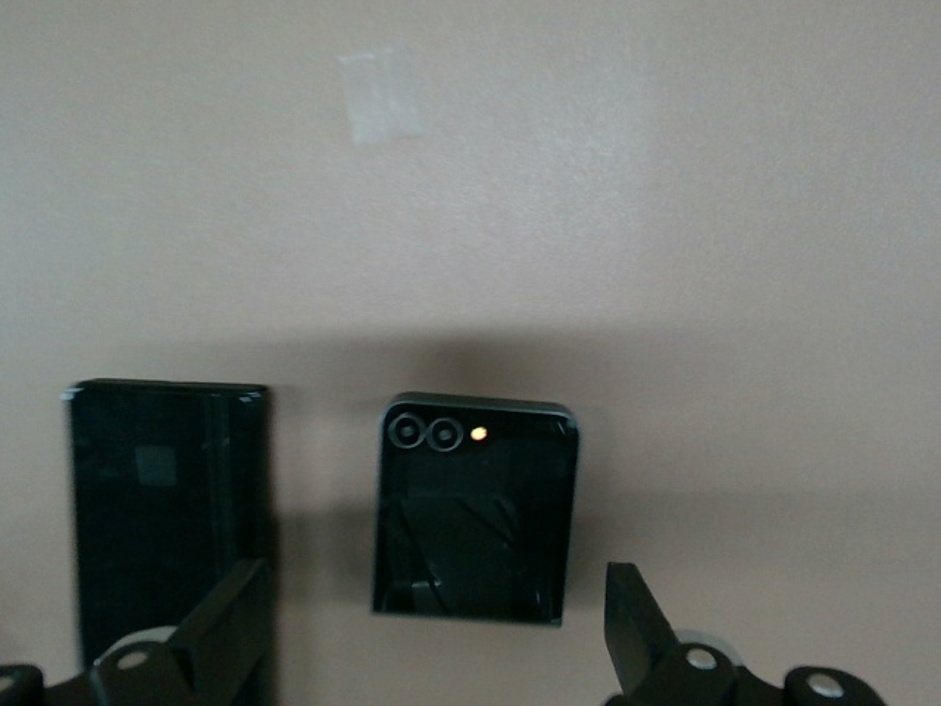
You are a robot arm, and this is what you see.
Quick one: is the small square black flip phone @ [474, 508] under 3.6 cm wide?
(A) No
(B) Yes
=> A
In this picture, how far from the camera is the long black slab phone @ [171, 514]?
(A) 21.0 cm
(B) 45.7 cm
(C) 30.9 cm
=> A
